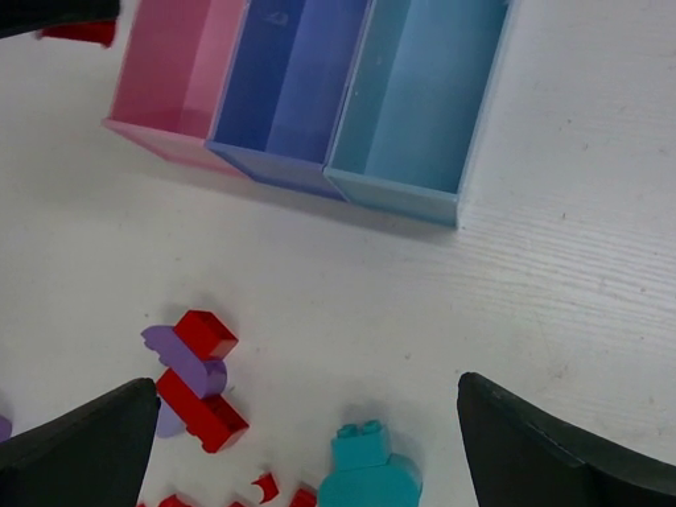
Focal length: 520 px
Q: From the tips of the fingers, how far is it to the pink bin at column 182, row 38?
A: 32.2 centimetres
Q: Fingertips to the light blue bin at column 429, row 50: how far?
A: 28.5 centimetres
